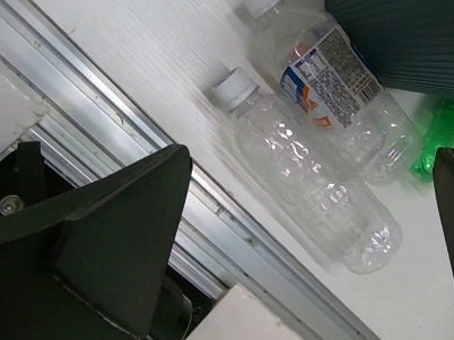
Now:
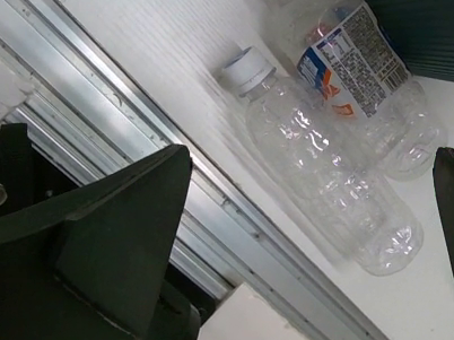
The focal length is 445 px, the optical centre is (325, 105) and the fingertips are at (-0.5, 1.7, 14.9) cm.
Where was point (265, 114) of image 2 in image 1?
[251, 128]
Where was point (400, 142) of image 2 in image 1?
[376, 150]
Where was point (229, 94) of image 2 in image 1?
[219, 111]
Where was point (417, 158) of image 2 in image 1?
[392, 164]
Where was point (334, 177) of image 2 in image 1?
[319, 184]
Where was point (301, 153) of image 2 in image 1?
[287, 163]
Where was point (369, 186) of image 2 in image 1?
[348, 191]
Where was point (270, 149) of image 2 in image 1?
[257, 159]
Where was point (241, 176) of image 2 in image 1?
[233, 185]
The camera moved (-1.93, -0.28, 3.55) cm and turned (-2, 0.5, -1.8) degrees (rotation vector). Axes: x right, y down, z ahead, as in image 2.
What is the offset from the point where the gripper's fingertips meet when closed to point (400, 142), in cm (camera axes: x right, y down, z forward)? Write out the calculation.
Same point in image 1: (376, 150)
Lens distortion: small
With the camera's turn undone = (376, 150) rotated by (2, -0.5, 1.8) degrees = (371, 136)
Parallax in x = 371 - 400 = -29 px
Pixels from centre = 371 - 325 = 46 px
Depth = (focal length * move right - pixels from centre * move ahead) / parallax = (445 * (-1.93) - 46 * 3.55) / (-29) = (-858.85 - 163.3) / (-29) = -1022.15 / (-29) = 35.2 cm
Right of the camera = (x - centre x) * depth / focal length = (400 - 325) * 35.2 / 445 = 5.9 cm
Down from the camera = (y - centre y) * depth / focal length = (142 - 105) * 35.2 / 445 = 2.9 cm
From the fingertips = (right, down, depth) - fingertips = (5.9, 2.9, 35.2) - (-0.5, 1.7, 14.9) = (6.4, 1.2, 20.3) cm
Between the fingers? no
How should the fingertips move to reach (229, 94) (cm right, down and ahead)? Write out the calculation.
Same point in image 1: (219, 111)
Lens distortion: small
With the camera's turn undone = (219, 111) rotated by (2, -0.5, 1.8) degrees = (215, 92)
Parallax in x = 215 - 229 = -14 px
Pixels from centre = 215 - 325 = -110 px
Depth = (focal length * move right - pixels from centre * move ahead) / parallax = (445 * (-1.93) - (-110) * 3.55) / (-14) = (-858.85 - (-390.5)) / (-14) = -468.35 / (-14) = 33.5 cm
Right of the camera = (x - centre x) * depth / focal length = (229 - 325) * 33.5 / 445 = -7.2 cm
Down from the camera = (y - centre y) * depth / focal length = (94 - 105) * 33.5 / 445 = -0.8 cm
From the fingertips = (right, down, depth) - fingertips = (-7.2, -0.8, 33.5) - (-0.5, 1.7, 14.9) = (-6.7, -2.5, 18.6) cm
Between the fingers? no
